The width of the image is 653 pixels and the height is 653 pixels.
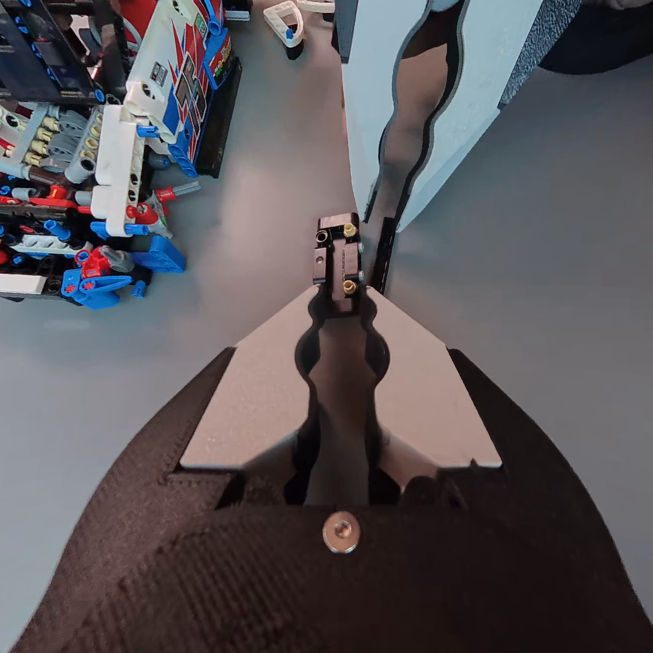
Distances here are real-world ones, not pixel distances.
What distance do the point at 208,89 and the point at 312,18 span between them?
0.11 m

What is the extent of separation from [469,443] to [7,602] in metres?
0.19

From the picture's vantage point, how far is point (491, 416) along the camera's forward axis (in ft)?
0.24

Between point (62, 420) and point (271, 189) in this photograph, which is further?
point (271, 189)

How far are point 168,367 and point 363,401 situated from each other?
0.318 feet

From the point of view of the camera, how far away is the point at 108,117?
0.15 metres

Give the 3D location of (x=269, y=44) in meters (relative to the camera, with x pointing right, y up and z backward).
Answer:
(-0.040, 0.207, -0.225)

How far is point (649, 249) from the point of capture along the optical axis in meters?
0.16

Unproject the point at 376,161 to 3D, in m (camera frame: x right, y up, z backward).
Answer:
(0.023, 0.074, -0.137)

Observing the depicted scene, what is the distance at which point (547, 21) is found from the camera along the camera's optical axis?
10.5 cm

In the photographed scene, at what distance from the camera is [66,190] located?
163mm

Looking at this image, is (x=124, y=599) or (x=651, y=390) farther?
(x=651, y=390)

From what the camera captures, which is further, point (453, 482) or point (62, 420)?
point (62, 420)

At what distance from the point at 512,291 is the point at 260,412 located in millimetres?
145

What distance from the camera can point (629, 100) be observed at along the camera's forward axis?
18.9 cm

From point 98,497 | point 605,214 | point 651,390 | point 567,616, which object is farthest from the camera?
point 605,214

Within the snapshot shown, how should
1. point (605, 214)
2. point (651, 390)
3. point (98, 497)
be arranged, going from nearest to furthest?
point (98, 497), point (651, 390), point (605, 214)

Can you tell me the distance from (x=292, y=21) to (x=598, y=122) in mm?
223

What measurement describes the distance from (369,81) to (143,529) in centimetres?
15.6

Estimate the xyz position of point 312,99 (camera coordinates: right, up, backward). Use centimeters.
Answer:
(-0.8, 15.4, -20.7)

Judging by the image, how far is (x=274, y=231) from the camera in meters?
0.18

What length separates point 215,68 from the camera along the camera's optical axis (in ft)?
0.64

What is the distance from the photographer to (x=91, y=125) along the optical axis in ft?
0.53
